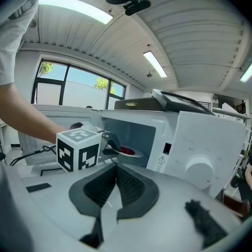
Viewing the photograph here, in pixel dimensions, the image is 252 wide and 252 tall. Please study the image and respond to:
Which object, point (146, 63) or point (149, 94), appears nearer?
point (146, 63)

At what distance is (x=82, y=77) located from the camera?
75.83 inches

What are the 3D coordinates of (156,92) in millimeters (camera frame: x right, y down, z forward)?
(76, -81, 171)

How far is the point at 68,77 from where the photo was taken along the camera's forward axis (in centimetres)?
164.8

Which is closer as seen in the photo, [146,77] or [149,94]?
[146,77]

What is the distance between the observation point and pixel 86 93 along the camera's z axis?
2.173 m

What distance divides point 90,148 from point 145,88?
13.359ft

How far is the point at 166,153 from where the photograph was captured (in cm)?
13.4

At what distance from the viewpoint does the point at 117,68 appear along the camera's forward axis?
230.2cm

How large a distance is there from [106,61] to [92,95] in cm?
125.8

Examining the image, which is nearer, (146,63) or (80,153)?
(80,153)

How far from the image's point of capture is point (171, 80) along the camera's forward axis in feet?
8.368

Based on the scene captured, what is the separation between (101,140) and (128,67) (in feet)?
9.700

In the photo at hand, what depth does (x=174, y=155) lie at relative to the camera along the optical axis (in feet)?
0.317

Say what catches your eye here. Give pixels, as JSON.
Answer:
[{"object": "plate", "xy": [132, 153]}, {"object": "round knob", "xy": [200, 170]}]

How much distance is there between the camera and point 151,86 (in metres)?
3.323

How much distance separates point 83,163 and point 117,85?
11.023 ft

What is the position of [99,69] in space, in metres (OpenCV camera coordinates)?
(-0.816, -1.881, 1.989)
